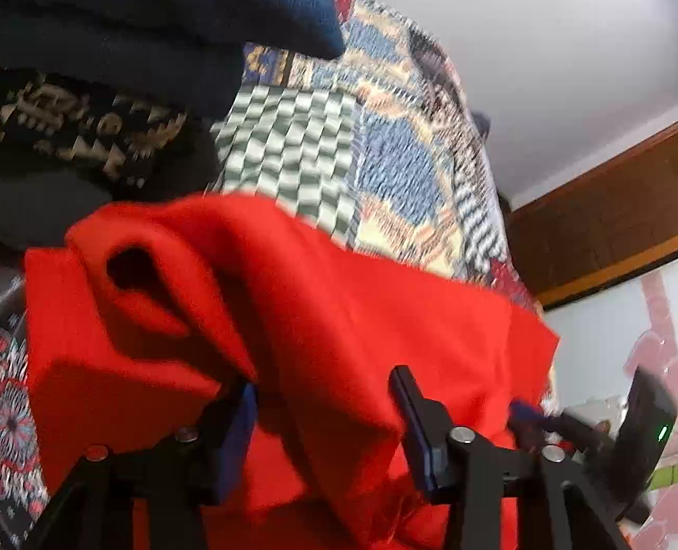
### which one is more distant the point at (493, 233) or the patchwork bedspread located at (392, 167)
point at (493, 233)

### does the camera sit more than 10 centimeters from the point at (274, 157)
yes

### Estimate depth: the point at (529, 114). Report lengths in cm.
130.8

